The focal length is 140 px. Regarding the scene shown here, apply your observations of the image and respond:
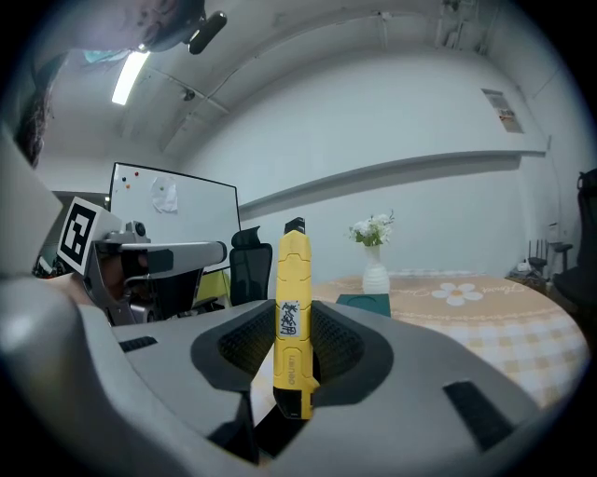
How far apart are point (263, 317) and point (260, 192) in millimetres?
1505

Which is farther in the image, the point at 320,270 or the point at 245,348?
the point at 320,270

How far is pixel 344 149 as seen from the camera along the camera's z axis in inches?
41.74

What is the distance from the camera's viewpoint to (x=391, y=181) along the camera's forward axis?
1.031m

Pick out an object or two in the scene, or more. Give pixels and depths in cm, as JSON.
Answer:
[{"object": "yellow utility knife", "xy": [292, 312], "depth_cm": 9.5}]

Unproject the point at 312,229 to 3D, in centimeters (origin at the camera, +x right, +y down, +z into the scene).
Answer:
(15.2, -3.9, 137.0)

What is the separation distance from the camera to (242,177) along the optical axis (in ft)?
5.123

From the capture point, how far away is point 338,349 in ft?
0.217

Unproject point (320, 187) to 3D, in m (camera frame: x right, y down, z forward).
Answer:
(0.231, -0.446, 1.313)

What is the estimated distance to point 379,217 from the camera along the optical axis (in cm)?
44.0

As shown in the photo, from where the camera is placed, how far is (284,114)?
1284mm

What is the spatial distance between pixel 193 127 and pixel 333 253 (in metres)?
3.089

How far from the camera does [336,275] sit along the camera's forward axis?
1273 mm

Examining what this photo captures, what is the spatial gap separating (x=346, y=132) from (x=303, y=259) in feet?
4.490

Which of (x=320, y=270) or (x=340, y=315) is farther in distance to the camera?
(x=320, y=270)

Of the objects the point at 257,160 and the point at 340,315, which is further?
the point at 257,160

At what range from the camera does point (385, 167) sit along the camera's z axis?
3.281ft

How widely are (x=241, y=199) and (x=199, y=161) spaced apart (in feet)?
4.802
